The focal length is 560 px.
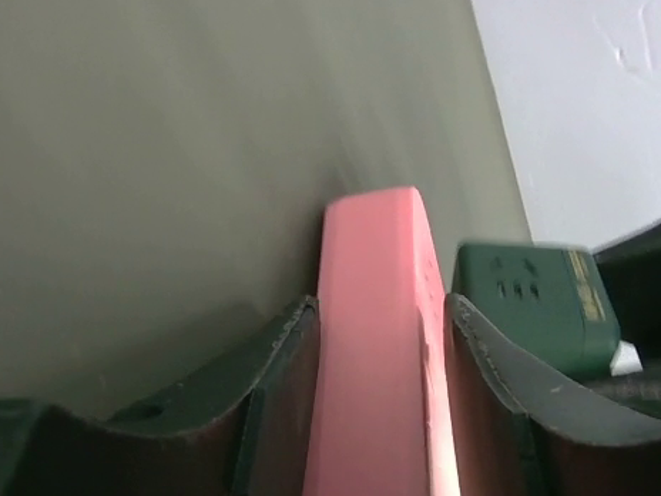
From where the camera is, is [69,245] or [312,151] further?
[312,151]

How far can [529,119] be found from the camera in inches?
21.67

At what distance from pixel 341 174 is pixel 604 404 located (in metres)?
0.138

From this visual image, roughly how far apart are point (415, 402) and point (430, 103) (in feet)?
0.716

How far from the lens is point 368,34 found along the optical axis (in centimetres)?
23.7

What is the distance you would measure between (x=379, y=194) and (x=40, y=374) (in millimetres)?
106

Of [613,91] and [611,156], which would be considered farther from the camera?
[611,156]

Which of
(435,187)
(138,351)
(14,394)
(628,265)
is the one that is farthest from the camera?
(435,187)

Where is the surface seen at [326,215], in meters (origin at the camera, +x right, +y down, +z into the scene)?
(-0.001, -0.010, 0.174)

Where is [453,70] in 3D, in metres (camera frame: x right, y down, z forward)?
(0.082, -0.118, 0.363)

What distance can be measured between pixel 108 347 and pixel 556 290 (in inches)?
6.26

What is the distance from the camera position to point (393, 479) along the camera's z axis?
114 mm

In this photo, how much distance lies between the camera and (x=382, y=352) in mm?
136

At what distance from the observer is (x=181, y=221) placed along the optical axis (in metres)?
0.127

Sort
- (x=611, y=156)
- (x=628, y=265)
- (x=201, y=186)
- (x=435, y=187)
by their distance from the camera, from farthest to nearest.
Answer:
(x=611, y=156) > (x=435, y=187) > (x=628, y=265) > (x=201, y=186)

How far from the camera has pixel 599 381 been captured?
7.70 inches

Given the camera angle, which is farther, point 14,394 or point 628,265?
point 628,265

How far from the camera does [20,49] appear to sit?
0.098 m

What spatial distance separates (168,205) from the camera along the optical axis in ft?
0.408

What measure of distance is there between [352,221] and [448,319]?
4.8 cm

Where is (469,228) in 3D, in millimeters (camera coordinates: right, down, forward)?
(88, -12, 347)

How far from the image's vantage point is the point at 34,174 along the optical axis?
9.8 centimetres

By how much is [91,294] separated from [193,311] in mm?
26
